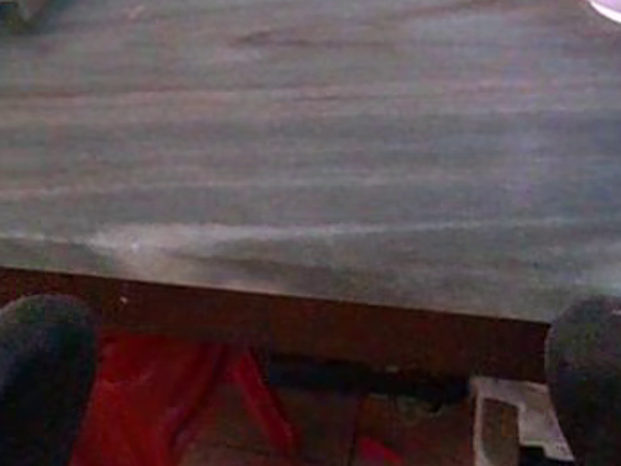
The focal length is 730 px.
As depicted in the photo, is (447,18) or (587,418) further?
(447,18)

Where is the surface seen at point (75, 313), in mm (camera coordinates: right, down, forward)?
(-31, 10, 93)

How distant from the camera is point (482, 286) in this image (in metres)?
0.193

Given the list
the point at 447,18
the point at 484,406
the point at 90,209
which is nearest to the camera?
the point at 90,209

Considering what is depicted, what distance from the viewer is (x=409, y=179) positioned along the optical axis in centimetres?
21.9

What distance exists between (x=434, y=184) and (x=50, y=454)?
15.6cm

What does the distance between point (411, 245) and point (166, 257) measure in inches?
2.81

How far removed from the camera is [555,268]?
0.621ft

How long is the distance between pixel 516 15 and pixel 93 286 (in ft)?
0.606

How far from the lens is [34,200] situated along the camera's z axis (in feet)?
0.760

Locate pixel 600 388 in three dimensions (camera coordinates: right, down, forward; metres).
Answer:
(0.035, 0.019, 0.088)

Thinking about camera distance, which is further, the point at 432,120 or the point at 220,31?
the point at 220,31

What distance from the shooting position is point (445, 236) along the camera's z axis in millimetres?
201

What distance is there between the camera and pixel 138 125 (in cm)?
25.6

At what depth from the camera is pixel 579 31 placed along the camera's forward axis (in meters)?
0.269

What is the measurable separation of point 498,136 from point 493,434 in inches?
21.16

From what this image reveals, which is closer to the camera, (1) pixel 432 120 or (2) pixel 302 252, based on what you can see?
(2) pixel 302 252

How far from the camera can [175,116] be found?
25.7 cm

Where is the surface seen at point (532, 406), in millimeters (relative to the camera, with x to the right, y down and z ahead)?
(207, 162, 676)

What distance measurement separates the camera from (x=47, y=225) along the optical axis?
222 millimetres

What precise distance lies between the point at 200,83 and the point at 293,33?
4.5cm

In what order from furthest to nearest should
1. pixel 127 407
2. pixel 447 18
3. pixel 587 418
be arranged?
pixel 127 407 > pixel 447 18 > pixel 587 418

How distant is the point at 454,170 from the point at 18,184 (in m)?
0.141
